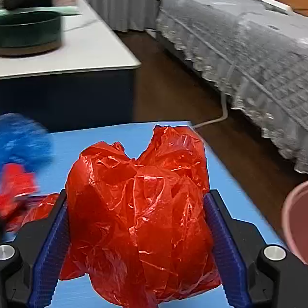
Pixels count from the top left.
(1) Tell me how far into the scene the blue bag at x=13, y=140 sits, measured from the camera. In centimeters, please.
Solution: I'd say 33.7 cm.
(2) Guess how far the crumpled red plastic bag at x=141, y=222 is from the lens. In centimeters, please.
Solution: It's roughly 9.7 cm from the lens.
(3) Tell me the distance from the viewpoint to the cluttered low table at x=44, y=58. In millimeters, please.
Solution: About 443 mm.
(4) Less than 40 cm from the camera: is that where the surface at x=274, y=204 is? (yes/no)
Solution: No.
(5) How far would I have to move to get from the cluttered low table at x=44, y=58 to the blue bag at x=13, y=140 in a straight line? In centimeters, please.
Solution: Roughly 17.6 cm in a straight line.
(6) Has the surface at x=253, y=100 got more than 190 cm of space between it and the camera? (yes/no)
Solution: No.
